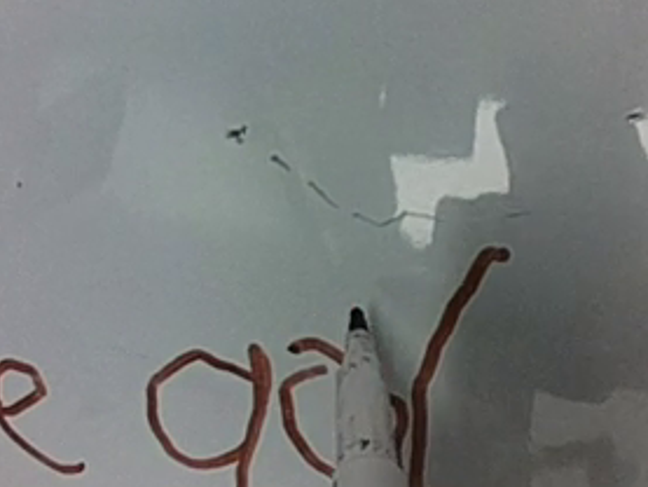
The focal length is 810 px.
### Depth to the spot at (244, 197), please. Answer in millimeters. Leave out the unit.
157

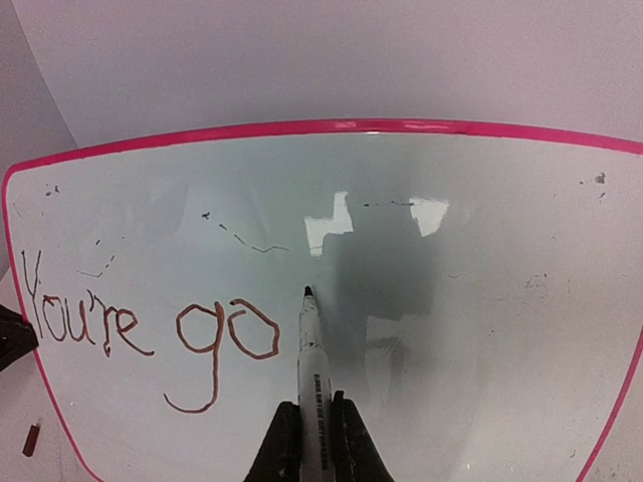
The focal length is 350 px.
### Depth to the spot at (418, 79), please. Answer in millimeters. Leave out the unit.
419

